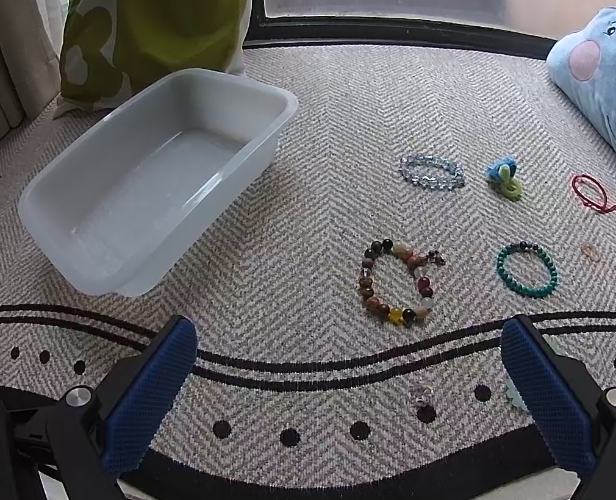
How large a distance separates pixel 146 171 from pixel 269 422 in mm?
319

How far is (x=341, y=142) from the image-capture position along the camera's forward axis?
0.427 m

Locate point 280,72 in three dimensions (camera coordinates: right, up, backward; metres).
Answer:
(-0.047, 0.273, -0.538)

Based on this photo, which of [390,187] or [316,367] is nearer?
[316,367]

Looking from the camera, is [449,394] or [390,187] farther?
[390,187]

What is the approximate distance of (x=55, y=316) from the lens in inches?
12.16

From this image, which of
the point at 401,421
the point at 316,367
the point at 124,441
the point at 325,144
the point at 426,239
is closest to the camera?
the point at 124,441

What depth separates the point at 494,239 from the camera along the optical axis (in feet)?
1.080

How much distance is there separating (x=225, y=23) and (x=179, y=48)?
71 mm

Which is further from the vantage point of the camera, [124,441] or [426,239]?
[426,239]

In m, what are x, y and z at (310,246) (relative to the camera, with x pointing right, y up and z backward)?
(0.002, 0.003, -0.342)

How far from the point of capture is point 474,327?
28.1 centimetres

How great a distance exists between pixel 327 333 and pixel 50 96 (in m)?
0.697

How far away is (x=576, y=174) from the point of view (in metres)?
0.373

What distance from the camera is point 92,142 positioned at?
36.7 centimetres

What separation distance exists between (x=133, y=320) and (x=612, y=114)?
607 millimetres

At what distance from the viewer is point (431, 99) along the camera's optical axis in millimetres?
475

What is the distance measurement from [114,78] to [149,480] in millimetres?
521

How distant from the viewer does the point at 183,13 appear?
0.415m

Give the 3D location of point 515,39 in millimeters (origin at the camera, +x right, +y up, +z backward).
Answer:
(398, 404, -563)

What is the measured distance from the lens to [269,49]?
0.595m

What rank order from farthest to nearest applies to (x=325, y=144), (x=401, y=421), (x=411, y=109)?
(x=411, y=109), (x=325, y=144), (x=401, y=421)

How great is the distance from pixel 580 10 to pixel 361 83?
1.856 ft
